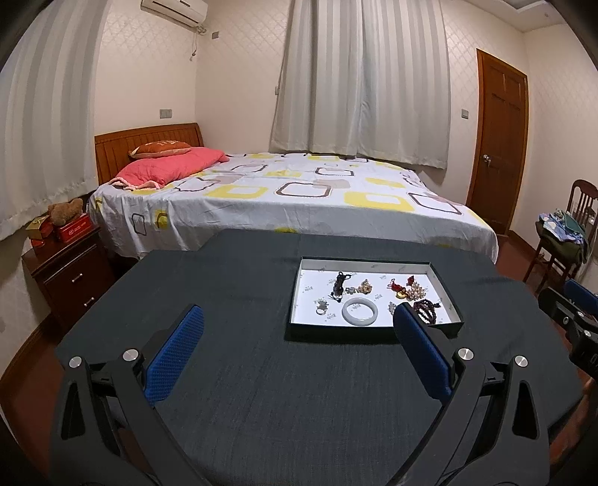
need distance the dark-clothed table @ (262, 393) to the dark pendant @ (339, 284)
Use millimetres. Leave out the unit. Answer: 278
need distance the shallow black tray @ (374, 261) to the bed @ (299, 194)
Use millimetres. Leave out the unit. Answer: 452
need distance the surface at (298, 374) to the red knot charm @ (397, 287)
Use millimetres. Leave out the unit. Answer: 292
